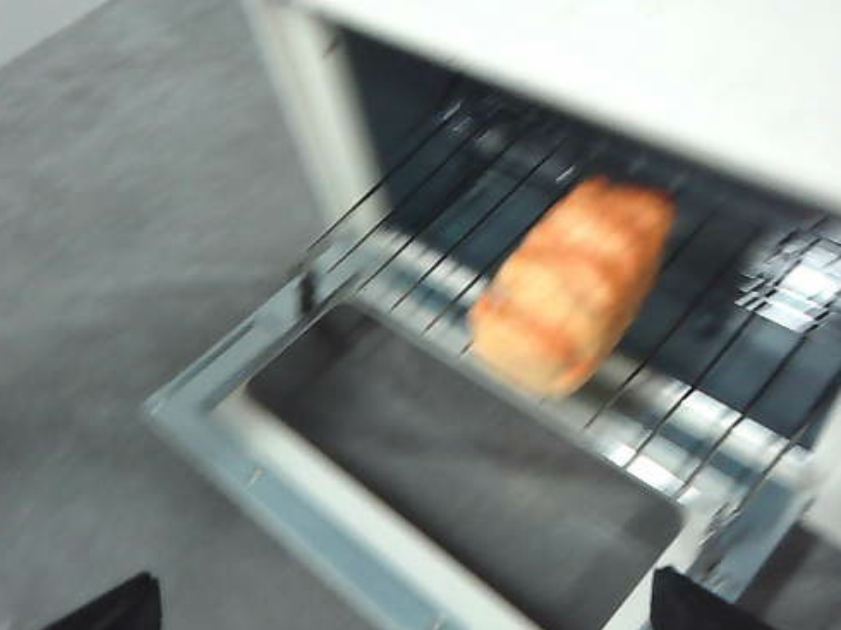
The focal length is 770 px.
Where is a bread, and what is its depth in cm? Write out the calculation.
Pixel: (565, 296)
Endpoints: (508, 378), (640, 187)
Span in pixels = √((640 - 508)² + (378 - 187)²) = 232 px
Real span ≈ 10.2 cm
Distance from the camera = focal length × real span / span in pixels = 770 × 10.2 / 232 = 33.9 cm
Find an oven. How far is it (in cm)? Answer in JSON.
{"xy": [496, 522], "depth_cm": 39.6}
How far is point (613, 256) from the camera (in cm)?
31.6
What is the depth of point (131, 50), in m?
0.70
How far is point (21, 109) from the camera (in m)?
0.68
